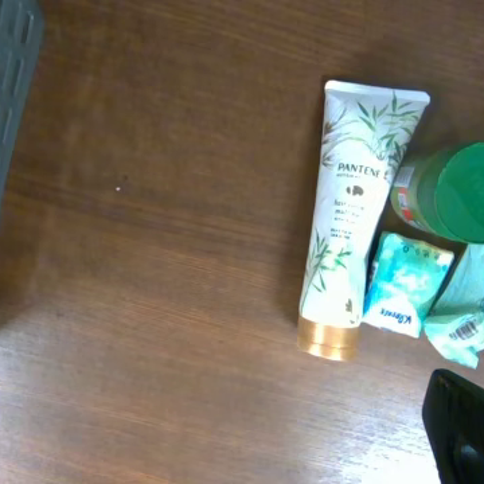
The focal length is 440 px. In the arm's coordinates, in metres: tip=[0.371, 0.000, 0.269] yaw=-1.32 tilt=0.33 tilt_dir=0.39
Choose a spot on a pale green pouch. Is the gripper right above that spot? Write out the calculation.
Pale green pouch: at (413, 264)
Going straight down, the gripper lands at: (226, 239)
Gap right in the image ~ 0.145 m
Gap up in the image ~ -0.013 m
Image right, in the arm's axes = (cos(yaw), sin(yaw)) = (cos(-1.32), sin(-1.32)) = (0.248, -0.969)
Image up, in the arm's axes = (-sin(yaw), cos(yaw)) = (0.969, 0.248)
Move = gap right * image right + gap up * image up = 0.145 * (0.248, -0.969) + (-0.013) * (0.969, 0.248) = (0.023, -0.144) m
New position = tip + move = (0.371, 0.000) + (0.023, -0.144) = (0.394, -0.144) m
Length of the move = sqrt(0.023**2 + (-0.144)**2) = 0.146 m
Lined up (within 0.02 m)? 0.146 >= 0.02, so no
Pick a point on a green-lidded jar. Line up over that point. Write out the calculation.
Green-lidded jar: at (467, 188)
Going straight down, the gripper lands at: (226, 239)
Gap right in the image ~ 0.153 m
Gap up in the image ~ 0.045 m
Image right, in the arm's axes = (cos(yaw), sin(yaw)) = (cos(-1.32), sin(-1.32)) = (0.248, -0.969)
Image up, in the arm's axes = (-sin(yaw), cos(yaw)) = (0.969, 0.248)
Move = gap right * image right + gap up * image up = 0.153 * (0.248, -0.969) + 0.045 * (0.969, 0.248) = (0.082, -0.137) m
New position = tip + move = (0.371, 0.000) + (0.082, -0.137) = (0.453, -0.137) m
Length of the move = sqrt(0.082**2 + (-0.137)**2) = 0.160 m
Lined up to begin with (within 0.02 m)? 0.160 >= 0.02, so no
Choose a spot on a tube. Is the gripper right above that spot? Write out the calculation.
Tube: at (374, 114)
Going straight down, the gripper lands at: (226, 239)
Gap right in the image ~ 0.110 m
Gap up in the image ~ 0.099 m
Image right, in the arm's axes = (cos(yaw), sin(yaw)) = (cos(-1.32), sin(-1.32)) = (0.248, -0.969)
Image up, in the arm's axes = (-sin(yaw), cos(yaw)) = (0.969, 0.248)
Move = gap right * image right + gap up * image up = 0.110 * (0.248, -0.969) + 0.099 * (0.969, 0.248) = (0.123, -0.082) m
New position = tip + move = (0.371, 0.000) + (0.123, -0.082) = (0.494, -0.082) m
Length of the move = sqrt(0.123**2 + (-0.082)**2) = 0.148 m
Lined up (within 0.02 m)? 0.148 >= 0.02, so no
